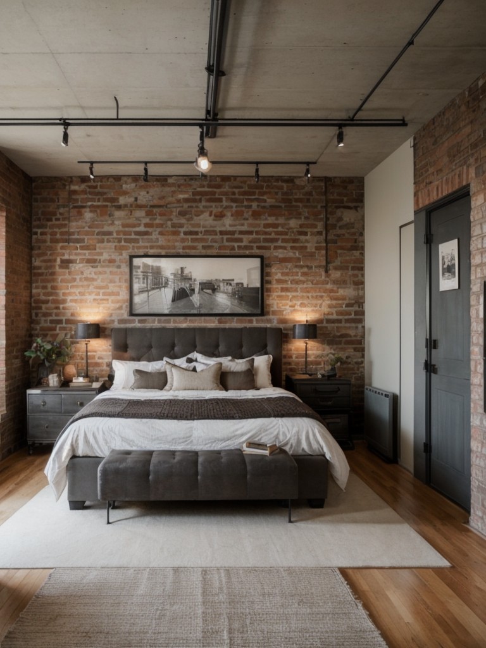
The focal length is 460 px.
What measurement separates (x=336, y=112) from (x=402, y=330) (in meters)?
2.38

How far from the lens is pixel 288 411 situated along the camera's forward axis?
4.12 meters

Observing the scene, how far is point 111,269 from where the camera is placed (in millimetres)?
6176

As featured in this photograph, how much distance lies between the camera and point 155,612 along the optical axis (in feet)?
7.86

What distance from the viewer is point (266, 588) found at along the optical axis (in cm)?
263

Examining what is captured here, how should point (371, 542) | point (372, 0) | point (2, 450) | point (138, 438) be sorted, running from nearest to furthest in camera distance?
point (372, 0)
point (371, 542)
point (138, 438)
point (2, 450)

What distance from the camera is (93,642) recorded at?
2.19 meters

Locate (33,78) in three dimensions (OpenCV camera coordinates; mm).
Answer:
(-1653, -1943, 3666)

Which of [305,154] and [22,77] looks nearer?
[22,77]

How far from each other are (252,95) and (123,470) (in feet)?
10.6

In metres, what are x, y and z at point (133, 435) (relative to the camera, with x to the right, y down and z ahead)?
(-0.91, 0.92, 3.85)

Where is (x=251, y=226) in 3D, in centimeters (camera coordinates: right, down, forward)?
(11, -132, 624)

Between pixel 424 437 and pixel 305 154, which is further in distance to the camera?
pixel 305 154

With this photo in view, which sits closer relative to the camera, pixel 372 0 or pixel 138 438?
pixel 372 0

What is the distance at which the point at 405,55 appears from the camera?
332 centimetres

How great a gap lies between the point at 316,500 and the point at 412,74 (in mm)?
3464

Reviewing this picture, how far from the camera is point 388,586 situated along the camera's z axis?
2678 millimetres

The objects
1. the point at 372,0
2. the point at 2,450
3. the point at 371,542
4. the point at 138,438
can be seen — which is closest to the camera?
the point at 372,0

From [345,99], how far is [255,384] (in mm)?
3163

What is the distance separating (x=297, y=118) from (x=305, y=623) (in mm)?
4053

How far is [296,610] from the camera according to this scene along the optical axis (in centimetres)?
241

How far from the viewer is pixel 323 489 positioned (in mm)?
3758

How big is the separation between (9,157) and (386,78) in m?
4.29
